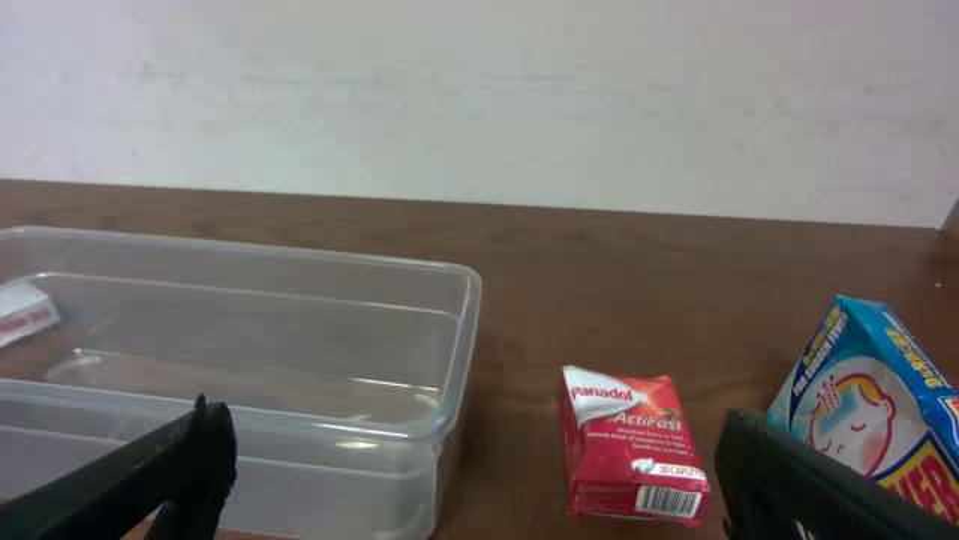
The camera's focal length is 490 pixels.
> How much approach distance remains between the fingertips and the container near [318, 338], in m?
0.206 metres.
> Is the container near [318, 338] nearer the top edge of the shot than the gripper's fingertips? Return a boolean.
True.
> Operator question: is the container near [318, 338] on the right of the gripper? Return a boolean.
False
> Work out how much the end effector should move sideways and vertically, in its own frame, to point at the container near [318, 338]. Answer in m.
Left 0.107 metres / down 0.108 metres.
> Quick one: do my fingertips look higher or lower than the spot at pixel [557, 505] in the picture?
Higher.
